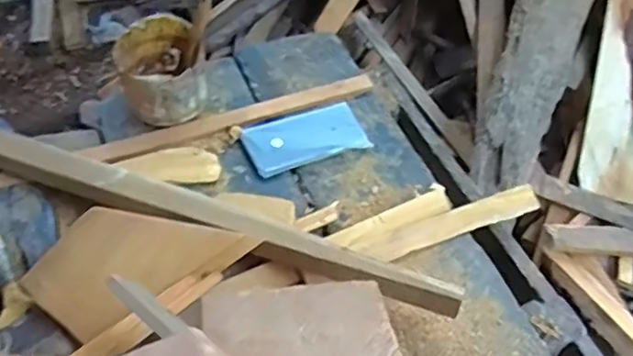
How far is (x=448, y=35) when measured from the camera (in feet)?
5.51

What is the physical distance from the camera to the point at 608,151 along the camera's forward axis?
1.31 meters

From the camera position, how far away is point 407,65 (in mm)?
1698

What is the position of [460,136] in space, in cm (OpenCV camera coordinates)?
(37.7, -10.9, 156.7)

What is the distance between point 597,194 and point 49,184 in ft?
3.56

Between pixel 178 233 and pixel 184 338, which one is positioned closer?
pixel 184 338

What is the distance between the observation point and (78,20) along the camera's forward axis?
6.285ft

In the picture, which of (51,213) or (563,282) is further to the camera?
(563,282)

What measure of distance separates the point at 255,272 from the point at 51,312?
0.770ft

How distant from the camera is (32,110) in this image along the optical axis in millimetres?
1697

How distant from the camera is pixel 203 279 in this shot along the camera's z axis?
67.7 centimetres

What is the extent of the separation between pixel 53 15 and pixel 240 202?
1448mm

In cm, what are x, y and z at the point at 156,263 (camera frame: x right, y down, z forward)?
(-18.1, 9.7, 67.9)

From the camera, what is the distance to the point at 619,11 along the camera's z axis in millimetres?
1289

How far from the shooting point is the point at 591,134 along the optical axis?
1329mm

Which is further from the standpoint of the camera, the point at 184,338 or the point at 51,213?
the point at 51,213

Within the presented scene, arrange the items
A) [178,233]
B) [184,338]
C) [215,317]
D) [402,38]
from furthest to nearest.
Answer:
[402,38], [178,233], [215,317], [184,338]

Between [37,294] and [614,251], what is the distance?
1149mm

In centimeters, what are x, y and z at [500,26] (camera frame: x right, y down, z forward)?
(42.2, -34.9, 137.8)

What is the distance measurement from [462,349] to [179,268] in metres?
0.34

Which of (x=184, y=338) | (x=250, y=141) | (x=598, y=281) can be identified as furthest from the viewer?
(x=598, y=281)

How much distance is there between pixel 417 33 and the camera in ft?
5.59

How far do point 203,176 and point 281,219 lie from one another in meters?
0.15
